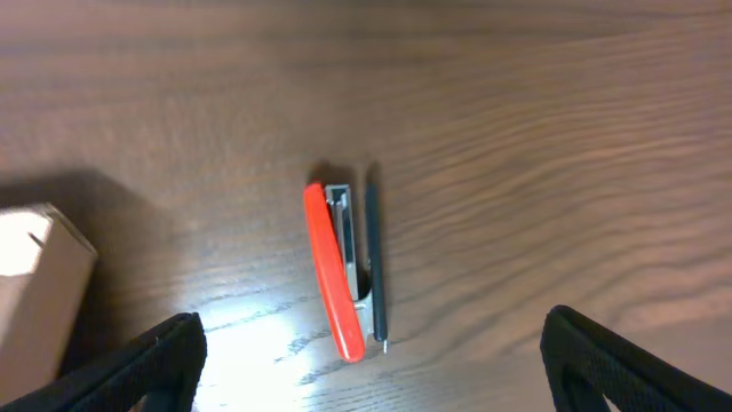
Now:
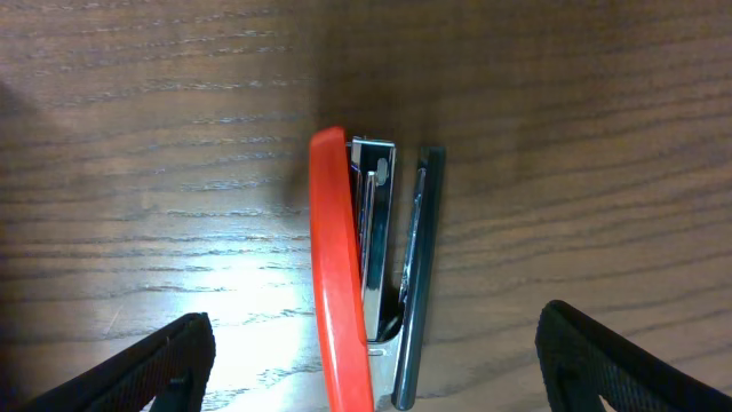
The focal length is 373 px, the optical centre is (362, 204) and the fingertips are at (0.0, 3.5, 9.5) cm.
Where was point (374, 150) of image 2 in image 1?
[338, 191]
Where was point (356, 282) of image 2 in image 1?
[340, 266]
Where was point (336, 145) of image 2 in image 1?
[317, 191]
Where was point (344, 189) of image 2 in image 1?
[325, 214]
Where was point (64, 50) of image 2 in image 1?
[161, 165]
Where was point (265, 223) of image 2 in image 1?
[283, 246]
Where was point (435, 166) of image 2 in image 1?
[373, 193]
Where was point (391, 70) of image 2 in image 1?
[341, 147]
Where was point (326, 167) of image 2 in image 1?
[313, 203]
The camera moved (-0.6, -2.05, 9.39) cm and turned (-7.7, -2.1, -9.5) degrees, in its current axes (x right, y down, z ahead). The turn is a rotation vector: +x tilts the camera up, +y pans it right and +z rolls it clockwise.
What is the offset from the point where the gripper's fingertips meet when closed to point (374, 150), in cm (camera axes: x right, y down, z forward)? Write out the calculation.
Same point in image 1: (338, 191)
Lens distortion: small
Without the rotation = (338, 191) rotated by (7.7, 2.1, 9.5) degrees = (358, 138)
Disparity in x = 358 - 374 = -16 px
Pixels from centre = 358 - 362 = -4 px
Depth = (focal length · move right - pixels from centre · move ahead) / disparity = (373 · (-0.6) - (-4) · 9.39) / (-16) = (-223.8 - (-37.56)) / (-16) = -186.24 / (-16) = 11.6 cm
Right of the camera = (x - centre x) · depth / focal length = (374 - 362) · 11.6 / 373 = 0.4 cm
Down from the camera = (y - centre y) · depth / focal length = (150 - 204) · 11.6 / 373 = -1.7 cm
Offset = (right, down, depth) - fingertips = (0.4, -1.7, 11.6) - (0.0, 3.5, 9.5) = (0.4, -5.2, 2.1) cm
Is that point where the fingertips would close? no
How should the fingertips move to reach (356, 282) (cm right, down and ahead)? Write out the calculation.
Same point in image 1: (340, 266)
Lens distortion: small
Without the rotation = (340, 266) rotated by (7.7, 2.1, 9.5) degrees = (348, 212)
Disparity in y = 212 - 282 = -70 px
Pixels from centre = 212 - 204 = 8 px
Depth = (focal length · move down - pixels from centre · move ahead) / disparity = (373 · (-2.05) - 8 · 9.39) / (-70) = (-764.65 - 75.12) / (-70) = -839.77 / (-70) = 12.0 cm
Right of the camera = (x - centre x) · depth / focal length = (356 - 362) · 12.0 / 373 = -0.2 cm
Down from the camera = (y - centre y) · depth / focal length = (282 - 204) · 12.0 / 373 = 2.5 cm
Offset = (right, down, depth) - fingertips = (-0.2, 2.5, 12.0) - (0.0, 3.5, 9.5) = (-0.2, -1.0, 2.5) cm
Is that point where the fingertips would close? no
